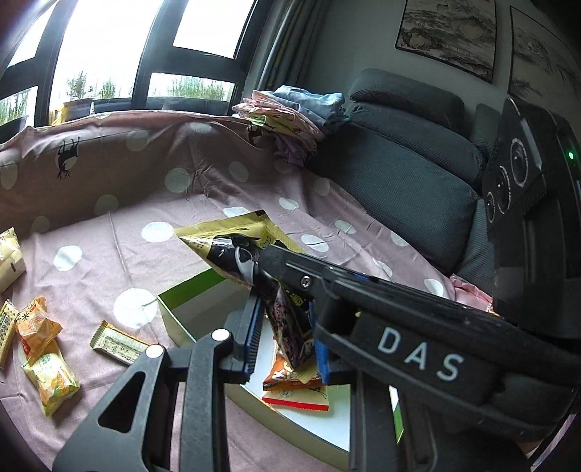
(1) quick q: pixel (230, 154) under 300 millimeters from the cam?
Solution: no
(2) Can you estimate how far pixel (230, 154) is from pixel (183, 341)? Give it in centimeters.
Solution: 55.8 centimeters
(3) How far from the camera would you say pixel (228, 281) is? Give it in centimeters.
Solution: 29.5 centimeters
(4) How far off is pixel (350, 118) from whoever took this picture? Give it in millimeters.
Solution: 884 millimeters
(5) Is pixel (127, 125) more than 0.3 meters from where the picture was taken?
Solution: yes
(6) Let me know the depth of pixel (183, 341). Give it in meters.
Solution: 0.187 meters
